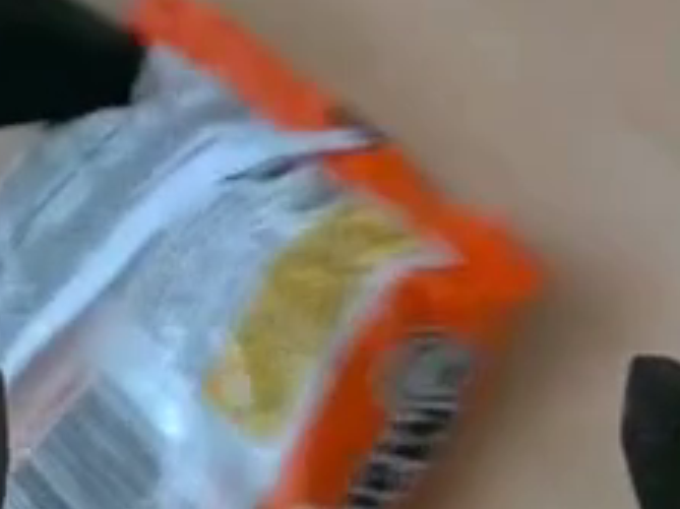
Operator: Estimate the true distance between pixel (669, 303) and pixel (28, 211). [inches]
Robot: 4.8 in
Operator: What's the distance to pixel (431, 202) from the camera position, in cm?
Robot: 15.5 cm
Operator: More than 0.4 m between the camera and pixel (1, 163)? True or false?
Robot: false
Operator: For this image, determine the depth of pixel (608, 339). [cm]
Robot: 14.1 cm
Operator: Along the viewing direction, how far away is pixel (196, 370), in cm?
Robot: 15.8 cm
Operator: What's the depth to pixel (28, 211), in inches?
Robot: 7.6 in
